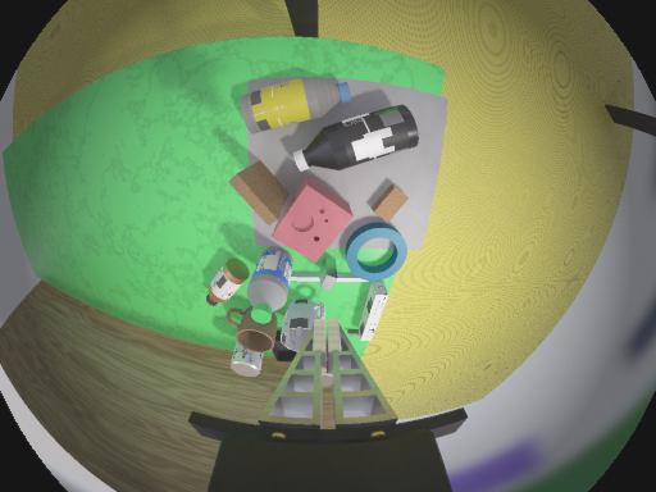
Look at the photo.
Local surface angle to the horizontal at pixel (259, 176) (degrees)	90 degrees
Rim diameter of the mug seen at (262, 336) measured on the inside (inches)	3.1 inches
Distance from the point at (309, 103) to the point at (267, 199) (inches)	5.3 inches
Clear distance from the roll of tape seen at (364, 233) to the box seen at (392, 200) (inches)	0.3 inches
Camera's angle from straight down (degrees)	30 degrees
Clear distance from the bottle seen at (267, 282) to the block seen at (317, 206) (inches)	1.7 inches
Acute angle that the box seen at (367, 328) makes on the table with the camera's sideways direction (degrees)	84 degrees
